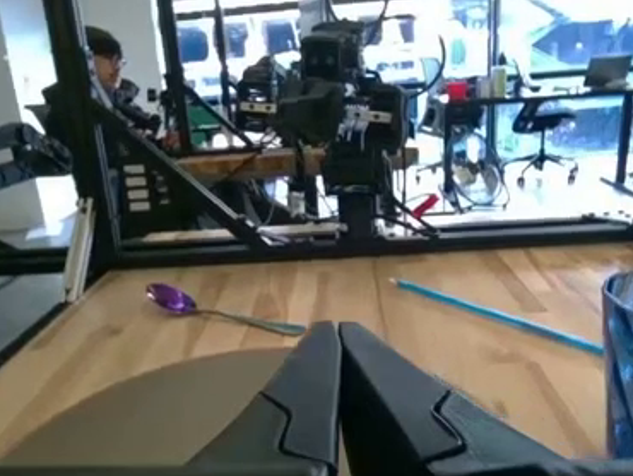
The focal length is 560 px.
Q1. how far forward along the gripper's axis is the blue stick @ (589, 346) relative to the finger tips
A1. The blue stick @ (589, 346) is 32.5 cm ahead.

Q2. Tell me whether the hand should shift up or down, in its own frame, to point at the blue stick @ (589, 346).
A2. In the end effector's frame, the vertical direction toward the blue stick @ (589, 346) is down.

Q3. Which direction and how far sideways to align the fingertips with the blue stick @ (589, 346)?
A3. Roughly 24.3 cm to the right for the blue stick @ (589, 346).

